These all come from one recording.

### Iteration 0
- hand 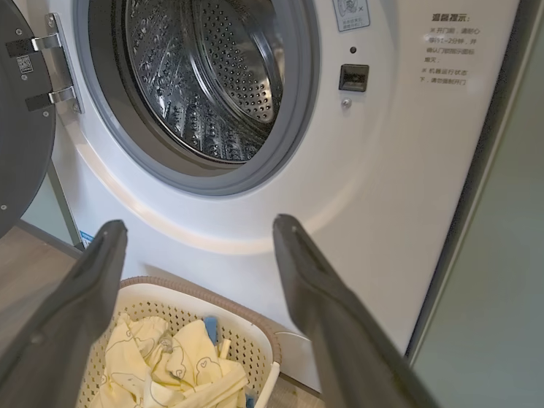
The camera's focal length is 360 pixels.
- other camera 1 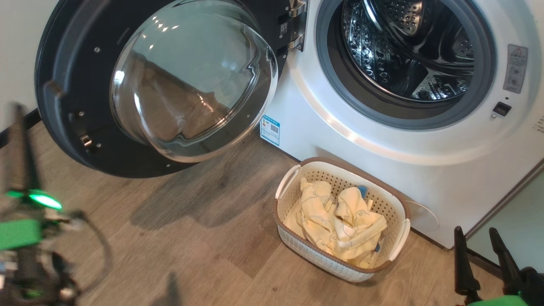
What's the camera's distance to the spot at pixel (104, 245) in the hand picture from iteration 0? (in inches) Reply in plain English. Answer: About 3.4 inches.
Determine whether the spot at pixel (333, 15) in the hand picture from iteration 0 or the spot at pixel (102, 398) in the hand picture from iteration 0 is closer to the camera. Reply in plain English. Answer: The spot at pixel (333, 15) in the hand picture from iteration 0 is closest.

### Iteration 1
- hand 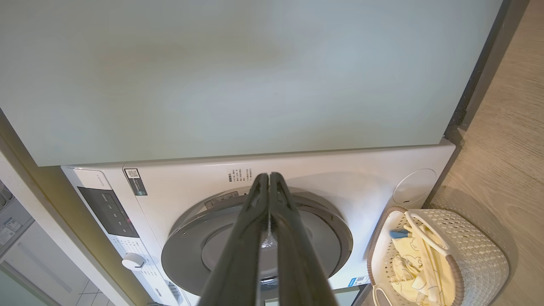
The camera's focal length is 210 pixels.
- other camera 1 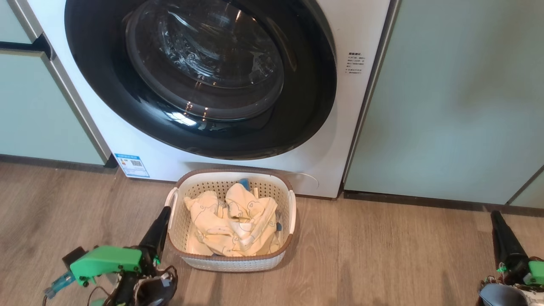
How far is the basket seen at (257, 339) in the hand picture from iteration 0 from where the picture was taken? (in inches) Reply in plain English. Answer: 19.9 inches, roughly.
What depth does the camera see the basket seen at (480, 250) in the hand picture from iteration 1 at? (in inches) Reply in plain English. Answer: 14.2 inches, roughly.
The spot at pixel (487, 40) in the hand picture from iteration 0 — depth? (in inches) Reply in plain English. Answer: About 9.5 inches.
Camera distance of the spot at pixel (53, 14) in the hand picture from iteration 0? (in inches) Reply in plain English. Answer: 15.6 inches or so.
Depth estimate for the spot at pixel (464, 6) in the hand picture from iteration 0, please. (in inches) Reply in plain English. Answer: Its depth is about 9.3 inches.
